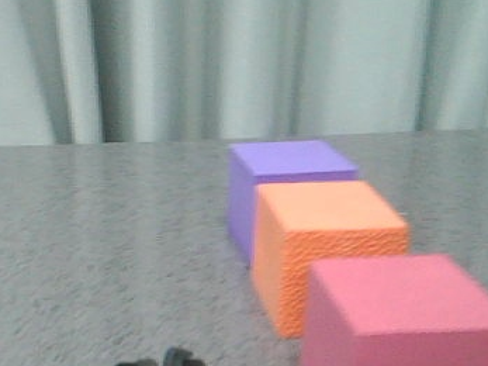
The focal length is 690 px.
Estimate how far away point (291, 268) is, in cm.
32.7
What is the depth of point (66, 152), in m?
0.624
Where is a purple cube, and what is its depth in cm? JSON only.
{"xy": [270, 161], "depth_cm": 41.4}
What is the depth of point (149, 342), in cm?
34.1
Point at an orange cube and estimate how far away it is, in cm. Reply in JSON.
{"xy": [307, 221], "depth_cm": 32.8}
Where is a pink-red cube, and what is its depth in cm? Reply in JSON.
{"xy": [411, 351], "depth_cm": 24.3}
